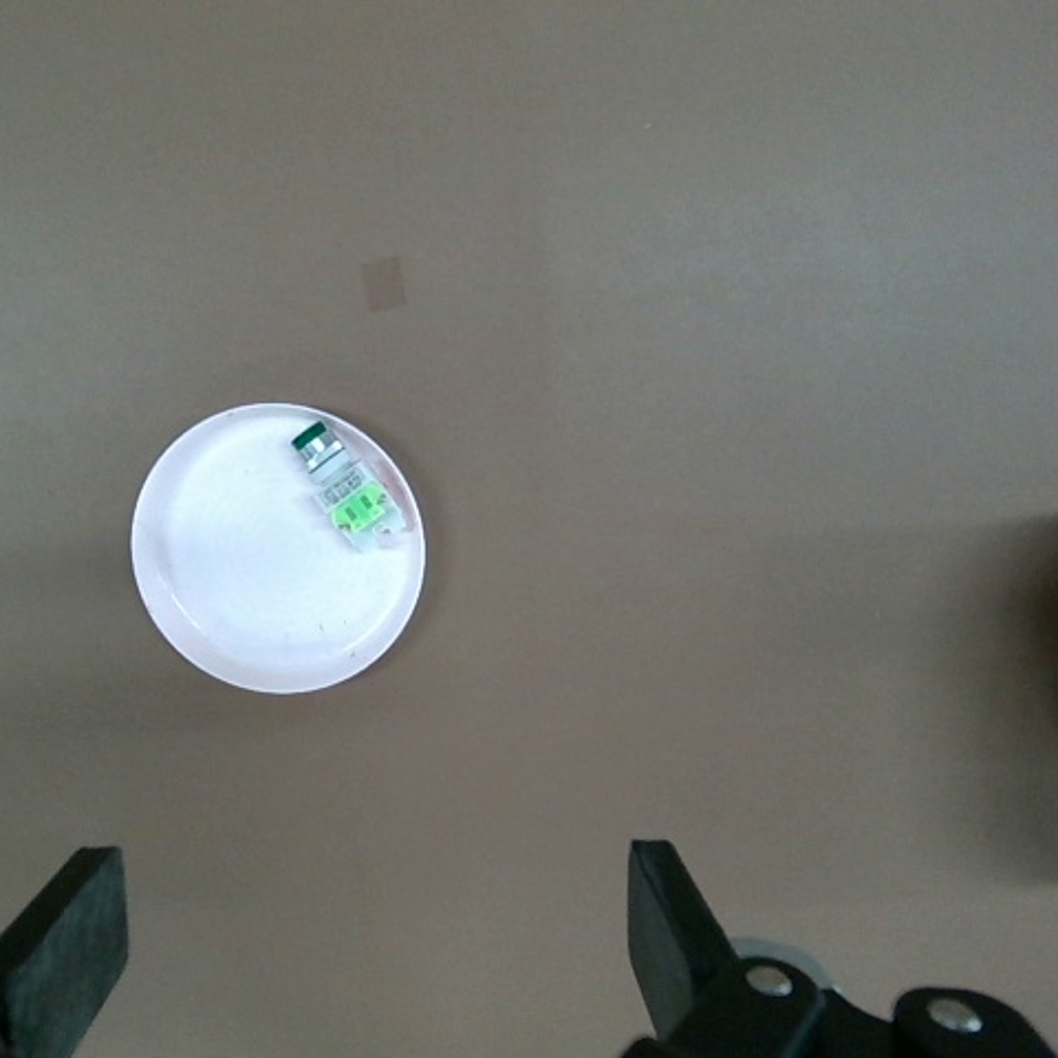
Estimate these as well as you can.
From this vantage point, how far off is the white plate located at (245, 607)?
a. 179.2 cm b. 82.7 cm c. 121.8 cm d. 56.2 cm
d
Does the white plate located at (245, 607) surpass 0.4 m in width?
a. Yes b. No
b
